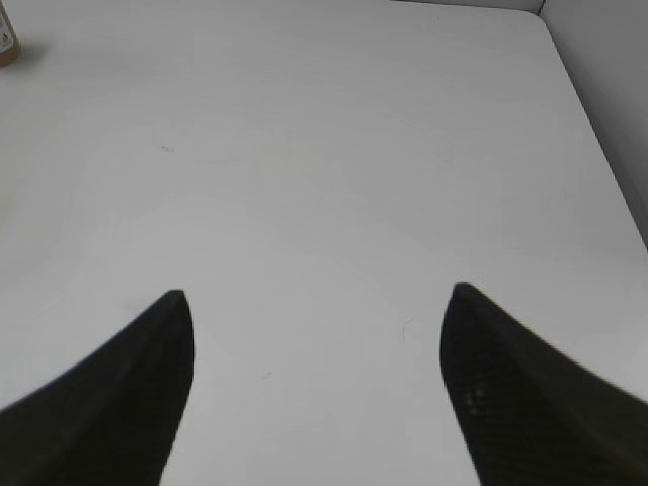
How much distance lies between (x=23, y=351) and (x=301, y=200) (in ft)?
0.716

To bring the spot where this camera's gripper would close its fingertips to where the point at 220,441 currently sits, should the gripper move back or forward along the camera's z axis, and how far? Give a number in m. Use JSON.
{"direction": "forward", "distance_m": 0.171}

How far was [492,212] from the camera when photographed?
16.32 inches

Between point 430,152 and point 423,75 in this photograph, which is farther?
point 423,75

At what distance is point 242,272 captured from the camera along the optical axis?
36.4 cm

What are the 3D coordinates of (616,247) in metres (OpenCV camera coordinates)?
(0.232, 0.018, 0.401)

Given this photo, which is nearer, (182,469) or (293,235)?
(182,469)

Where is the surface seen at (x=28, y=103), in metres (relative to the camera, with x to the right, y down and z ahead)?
(-0.272, -0.111, 0.459)

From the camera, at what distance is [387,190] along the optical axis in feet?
1.385

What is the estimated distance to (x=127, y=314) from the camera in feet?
1.108

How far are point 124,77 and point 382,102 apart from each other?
0.255 m

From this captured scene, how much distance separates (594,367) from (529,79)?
1.045ft

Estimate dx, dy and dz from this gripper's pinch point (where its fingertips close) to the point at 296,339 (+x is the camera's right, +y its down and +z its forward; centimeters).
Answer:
(-1.9, 5.2, 21.3)

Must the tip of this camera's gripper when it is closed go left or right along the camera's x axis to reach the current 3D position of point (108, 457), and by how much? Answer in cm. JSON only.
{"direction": "left", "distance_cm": 3.1}

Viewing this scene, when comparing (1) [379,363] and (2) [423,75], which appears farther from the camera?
(2) [423,75]

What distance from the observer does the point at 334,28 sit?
0.567 meters

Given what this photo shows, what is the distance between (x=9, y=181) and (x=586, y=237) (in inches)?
18.37

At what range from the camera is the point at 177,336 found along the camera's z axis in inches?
4.15

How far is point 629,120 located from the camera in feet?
1.572

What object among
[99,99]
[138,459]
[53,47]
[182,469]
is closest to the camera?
[138,459]

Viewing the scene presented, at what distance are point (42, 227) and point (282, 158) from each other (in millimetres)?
195

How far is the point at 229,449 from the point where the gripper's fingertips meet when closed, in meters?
0.207

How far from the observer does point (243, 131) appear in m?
0.455

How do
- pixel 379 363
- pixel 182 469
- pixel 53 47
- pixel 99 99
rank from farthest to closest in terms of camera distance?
pixel 53 47
pixel 99 99
pixel 379 363
pixel 182 469

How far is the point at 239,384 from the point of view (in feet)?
1.030

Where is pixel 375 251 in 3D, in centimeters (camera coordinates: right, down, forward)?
(3.8, 2.1, 38.3)

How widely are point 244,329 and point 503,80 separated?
1.252 ft
